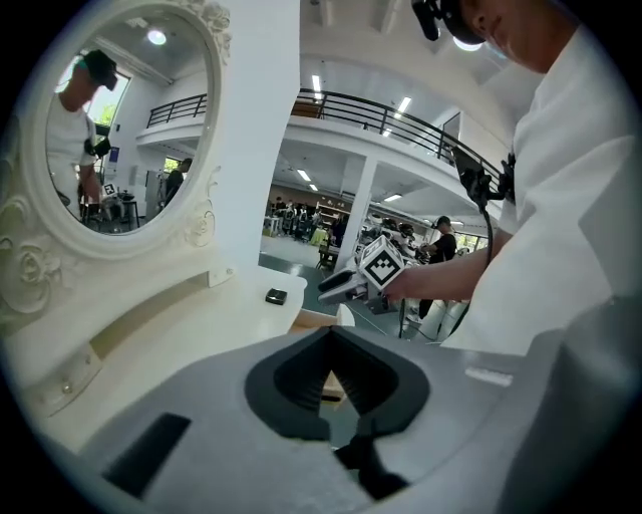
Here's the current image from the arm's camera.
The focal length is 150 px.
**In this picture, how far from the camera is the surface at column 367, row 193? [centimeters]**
274.9 centimeters

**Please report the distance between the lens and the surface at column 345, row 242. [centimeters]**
309.4 centimeters

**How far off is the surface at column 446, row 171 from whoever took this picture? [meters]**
2.476 meters

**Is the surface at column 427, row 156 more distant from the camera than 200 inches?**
No

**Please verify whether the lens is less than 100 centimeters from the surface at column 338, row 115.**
No

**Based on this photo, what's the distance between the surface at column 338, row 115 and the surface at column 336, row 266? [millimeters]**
3276 millimeters

